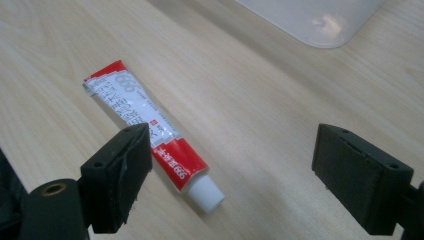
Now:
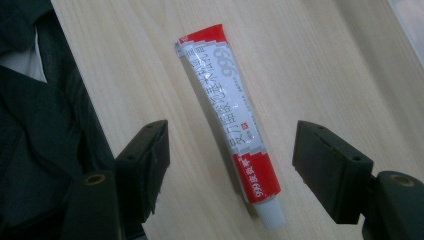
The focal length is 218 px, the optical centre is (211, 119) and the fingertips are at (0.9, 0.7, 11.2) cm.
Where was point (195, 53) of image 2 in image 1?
[98, 84]
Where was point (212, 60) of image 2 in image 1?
[114, 84]
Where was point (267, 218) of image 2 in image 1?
[203, 200]
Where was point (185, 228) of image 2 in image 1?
out of view
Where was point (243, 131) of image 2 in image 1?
[153, 127]
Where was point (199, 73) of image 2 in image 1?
[104, 96]
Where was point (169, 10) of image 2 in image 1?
[75, 65]
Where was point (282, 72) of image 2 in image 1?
[184, 77]
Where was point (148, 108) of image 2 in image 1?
[68, 147]
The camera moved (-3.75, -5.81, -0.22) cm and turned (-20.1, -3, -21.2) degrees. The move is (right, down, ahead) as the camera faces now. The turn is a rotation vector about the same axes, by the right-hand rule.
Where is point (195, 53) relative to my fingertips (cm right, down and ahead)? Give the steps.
Same point in image 1: (98, 84)
Lens distortion: small
Corrected for the turn = (98, 84) rotated by (20.1, 3, 21.2) degrees = (133, -44)
Parallax in y = -44 - 53 = -97 px
Pixels from centre = -44 - 119 = -163 px
Depth = (focal length × move down - pixels from centre × move ahead) / parallax = (218 × (-5.81) - (-163) × (-0.22)) / (-97) = (-1266.58 - 35.86) / (-97) = -1302.44 / (-97) = 13.4 cm
Right of the camera = (x - centre x) × depth / focal length = (195 - 211) × 13.4 / 218 = -1.0 cm
Down from the camera = (y - centre y) × depth / focal length = (53 - 119) × 13.4 / 218 = -4.1 cm
Offset = (right, down, depth) - fingertips = (-1.0, -4.1, 13.4) - (0.9, 0.7, 11.2) = (-1.9, -4.8, 2.2) cm
If I closed now, would that point be between the fingertips? no
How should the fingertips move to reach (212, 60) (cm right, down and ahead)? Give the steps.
Same point in image 1: (114, 84)
Lens distortion: small
Corrected for the turn = (114, 84) rotated by (20.1, 3, 21.2) degrees = (150, -37)
Parallax in y = -37 - 60 = -97 px
Pixels from centre = -37 - 119 = -156 px
Depth = (focal length × move down - pixels from centre × move ahead) / parallax = (218 × (-5.81) - (-156) × (-0.22)) / (-97) = (-1266.58 - 34.32) / (-97) = -1300.9 / (-97) = 13.4 cm
Right of the camera = (x - centre x) × depth / focal length = (212 - 211) × 13.4 / 218 = 0.1 cm
Down from the camera = (y - centre y) × depth / focal length = (60 - 119) × 13.4 / 218 = -3.6 cm
Offset = (right, down, depth) - fingertips = (0.1, -3.6, 13.4) - (0.9, 0.7, 11.2) = (-0.8, -4.3, 2.2) cm
If I closed now, would that point be between the fingertips? no
